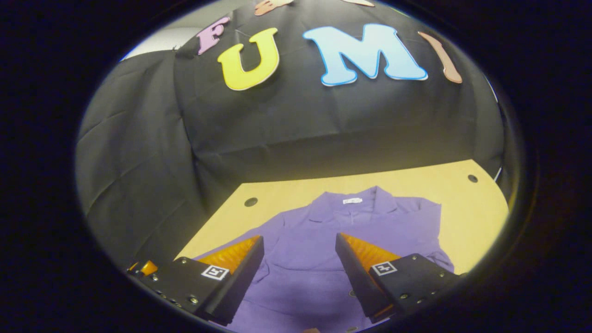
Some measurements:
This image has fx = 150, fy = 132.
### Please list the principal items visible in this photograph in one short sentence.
The photograph shows a purple collared garment on a light wooden table, a two-fingered gripper, a black fabric backdrop and several colourful decorative letters.

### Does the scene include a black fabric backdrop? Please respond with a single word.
Yes

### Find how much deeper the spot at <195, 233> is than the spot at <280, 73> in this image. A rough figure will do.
Estimated 31 centimetres.

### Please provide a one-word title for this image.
Garment

